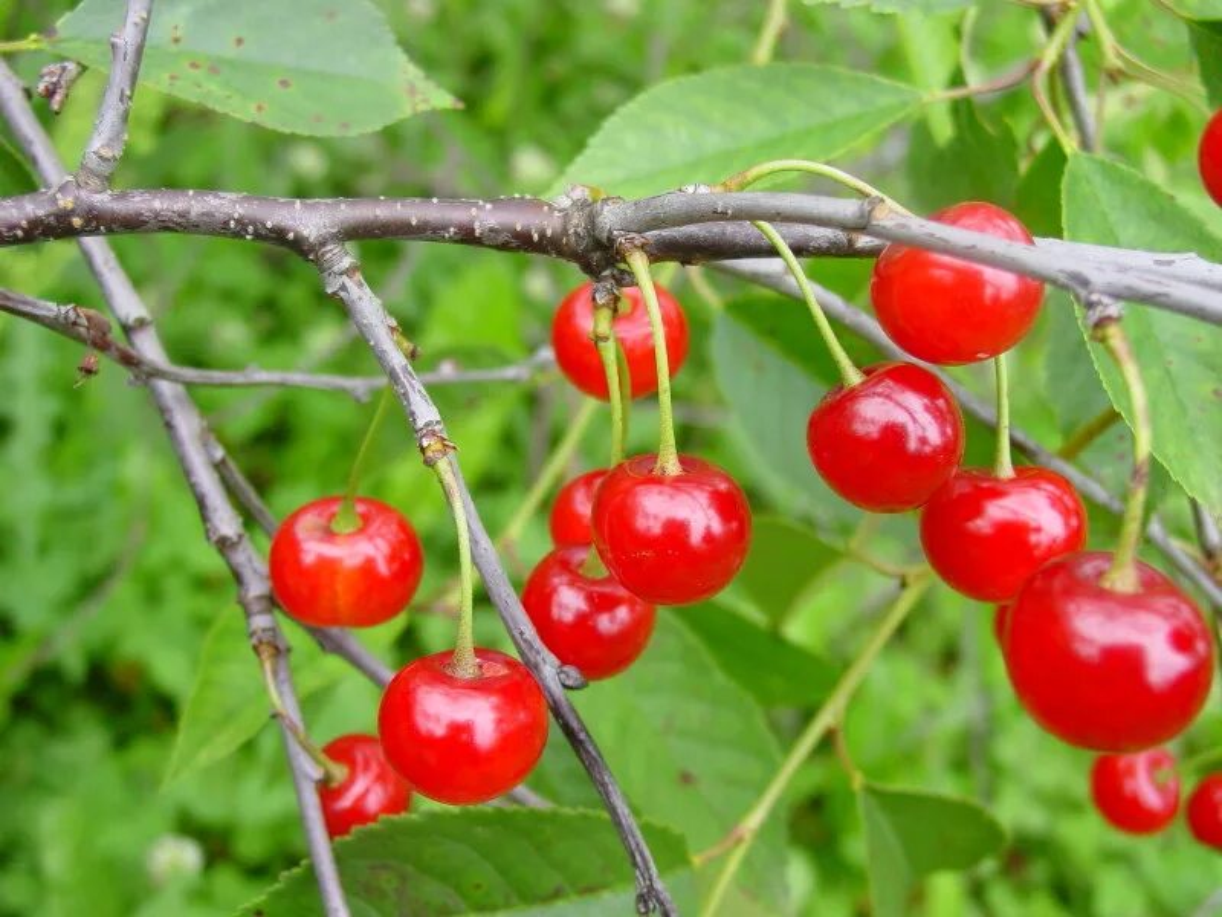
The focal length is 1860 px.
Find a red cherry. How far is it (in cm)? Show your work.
Location: (1108, 656)
Edge pixels: (1011, 607), (1202, 703)
Span in pixels = √((1202 − 1011)² + (703 − 607)²) = 214 px
Physical span ≈ 1.9 cm
Distance from the camera = focal length × physical span / span in pixels = 1860 × 1.9 / 214 = 16.5 cm
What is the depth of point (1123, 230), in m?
0.22
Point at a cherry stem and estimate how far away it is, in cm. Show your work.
Location: (1140, 457)
Edge pixels: (1112, 320), (1131, 589)
Span in pixels = √((1131 − 1112)² + (589 − 320)²) = 270 px
Physical span ≈ 2.3 cm
Distance from the camera = focal length × physical span / span in pixels = 1860 × 2.3 / 270 = 15.8 cm
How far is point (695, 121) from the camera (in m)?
0.26
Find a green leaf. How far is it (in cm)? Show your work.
Location: (735, 126)
Edge pixels: (564, 171), (912, 89)
Span in pixels = √((912 − 564)² + (171 − 89)²) = 358 px
Physical span ≈ 5.0 cm
Distance from the camera = focal length × physical span / span in pixels = 1860 × 5.0 / 358 = 26.0 cm
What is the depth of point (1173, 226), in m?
0.22
